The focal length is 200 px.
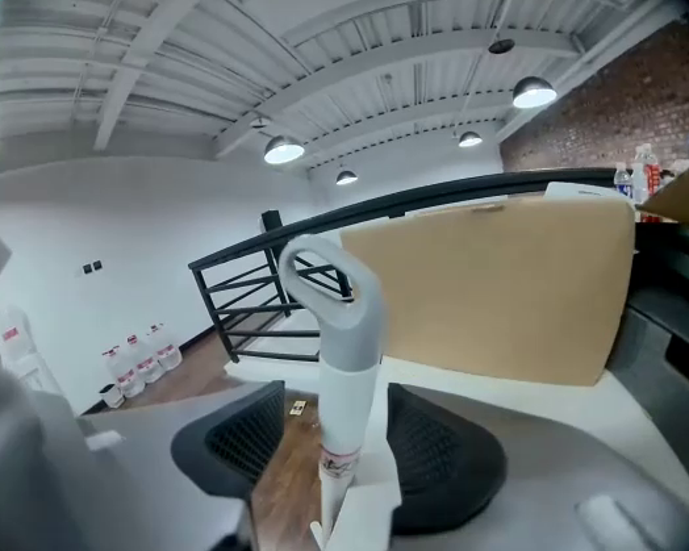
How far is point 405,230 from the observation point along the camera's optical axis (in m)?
0.147

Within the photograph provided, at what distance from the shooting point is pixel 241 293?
3.153 meters

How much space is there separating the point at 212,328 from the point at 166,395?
1.391 m

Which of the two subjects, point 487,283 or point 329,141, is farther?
point 329,141

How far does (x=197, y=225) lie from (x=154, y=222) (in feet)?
2.152

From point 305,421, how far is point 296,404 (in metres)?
0.147

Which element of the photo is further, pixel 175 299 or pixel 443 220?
pixel 175 299

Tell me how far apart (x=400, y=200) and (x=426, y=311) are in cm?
65.7

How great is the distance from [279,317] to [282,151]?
6.633ft

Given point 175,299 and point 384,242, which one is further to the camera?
point 175,299

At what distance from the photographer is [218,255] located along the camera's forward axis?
111.3cm

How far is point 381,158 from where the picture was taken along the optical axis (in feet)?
17.365

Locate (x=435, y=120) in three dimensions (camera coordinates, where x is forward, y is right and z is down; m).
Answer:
(4.081, 2.312, -3.909)

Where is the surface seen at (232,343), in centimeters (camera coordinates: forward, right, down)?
(151.1, -96.9, 58.6)

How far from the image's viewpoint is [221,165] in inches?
114.96

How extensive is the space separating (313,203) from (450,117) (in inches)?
176.76

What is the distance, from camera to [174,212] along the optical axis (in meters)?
2.153

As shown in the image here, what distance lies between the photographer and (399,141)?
499.7 centimetres

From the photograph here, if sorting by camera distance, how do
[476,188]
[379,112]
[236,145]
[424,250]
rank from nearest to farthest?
[424,250] < [476,188] < [236,145] < [379,112]

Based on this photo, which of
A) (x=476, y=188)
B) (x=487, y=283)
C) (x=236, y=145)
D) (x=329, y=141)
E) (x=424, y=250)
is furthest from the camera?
(x=329, y=141)

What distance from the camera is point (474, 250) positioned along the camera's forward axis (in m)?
0.121

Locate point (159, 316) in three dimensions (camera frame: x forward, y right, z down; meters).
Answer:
(1.861, -2.271, 0.480)

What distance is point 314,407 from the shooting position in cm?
100.6
